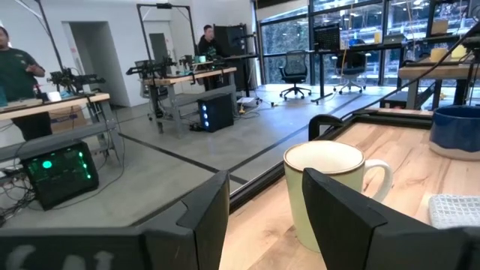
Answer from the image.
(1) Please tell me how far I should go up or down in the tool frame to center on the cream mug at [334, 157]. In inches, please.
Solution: Down 2.5 in.
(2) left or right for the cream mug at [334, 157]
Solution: Right.
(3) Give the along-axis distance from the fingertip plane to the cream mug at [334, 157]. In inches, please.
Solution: 6.4 in.
